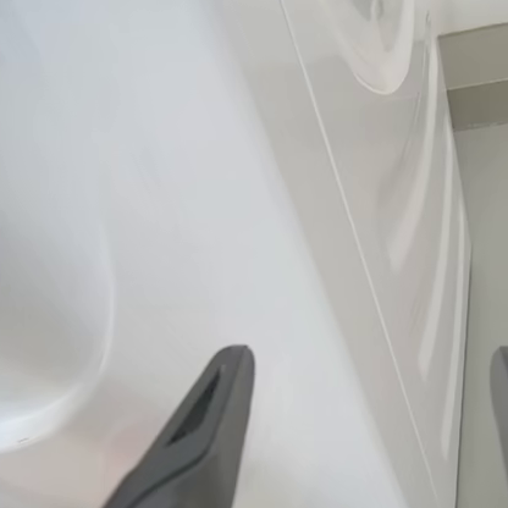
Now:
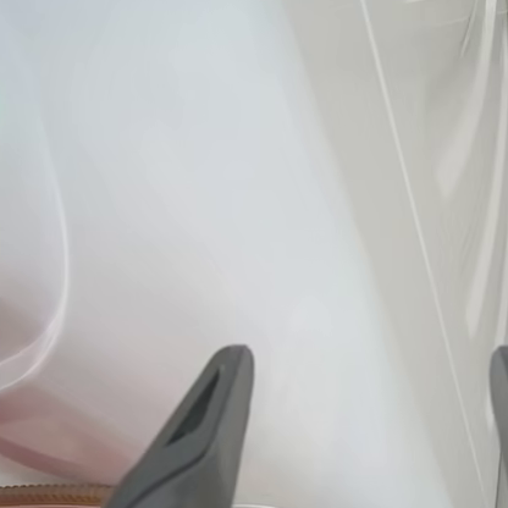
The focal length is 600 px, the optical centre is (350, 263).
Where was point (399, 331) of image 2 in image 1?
[360, 376]
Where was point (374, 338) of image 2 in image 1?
[341, 382]
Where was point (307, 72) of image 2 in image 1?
[290, 208]
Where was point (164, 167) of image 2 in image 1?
[191, 267]
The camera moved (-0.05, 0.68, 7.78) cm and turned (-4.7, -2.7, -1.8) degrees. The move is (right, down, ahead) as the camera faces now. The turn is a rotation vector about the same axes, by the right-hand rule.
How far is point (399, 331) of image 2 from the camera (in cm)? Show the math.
In image 1: (360, 376)
Lens distortion: small
With the camera's turn undone = (360, 376) rotated by (4.7, 2.7, 1.8) degrees = (385, 327)
Disparity in x = 385 − 399 = -14 px
Pixels from centre = 385 − 350 = 35 px
Depth = (focal length × move right − pixels from centre × move ahead) ÷ disparity = (600 × (-0.05) − 35 × 7.78) ÷ (-14) = (-30 − 272.3) ÷ (-14) = -302.3 ÷ (-14) = 21.6 cm
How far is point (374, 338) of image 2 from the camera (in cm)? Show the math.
In image 1: (341, 382)
Lens distortion: small
With the camera's turn undone = (341, 382) rotated by (4.7, 2.7, 1.8) degrees = (366, 332)
Disparity in x = 366 − 374 = -8 px, too small to triangulate
Depth by eye ≈ 20.7 cm
